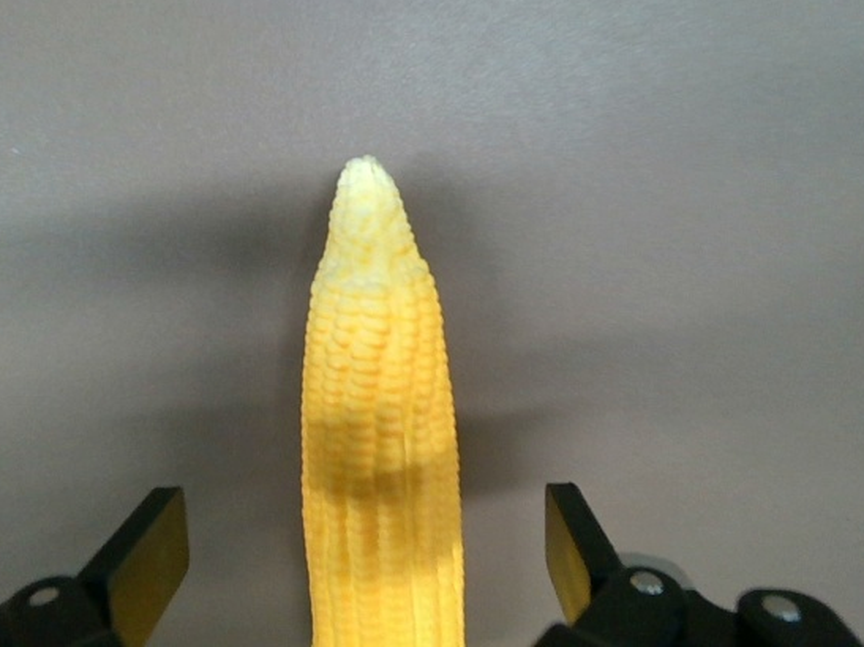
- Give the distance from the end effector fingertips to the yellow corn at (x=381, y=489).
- 0.4cm
